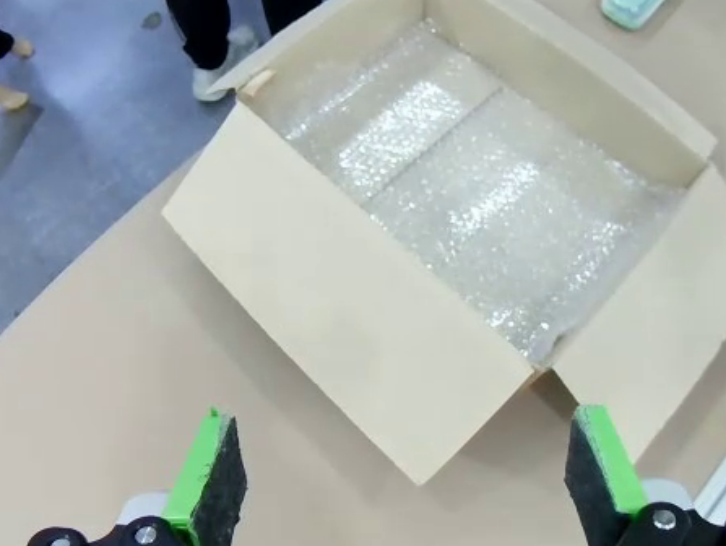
the spot at pixel 315,333 distance to camera	467 millimeters
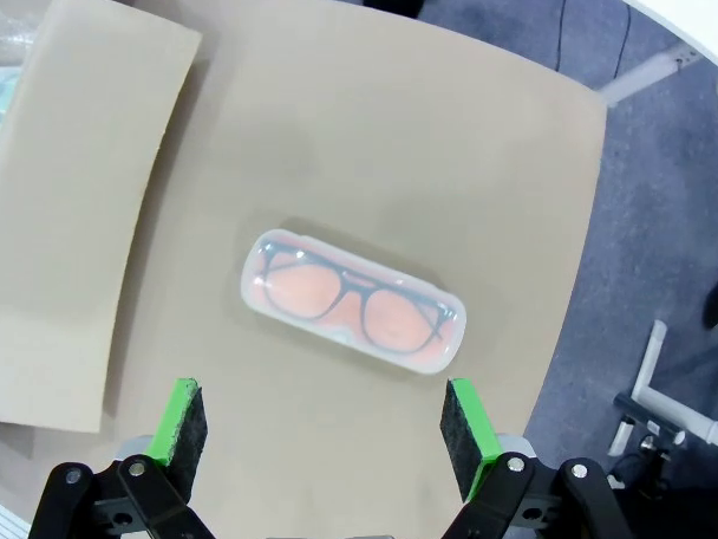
the spot at pixel 14,398 distance to camera	249 millimeters
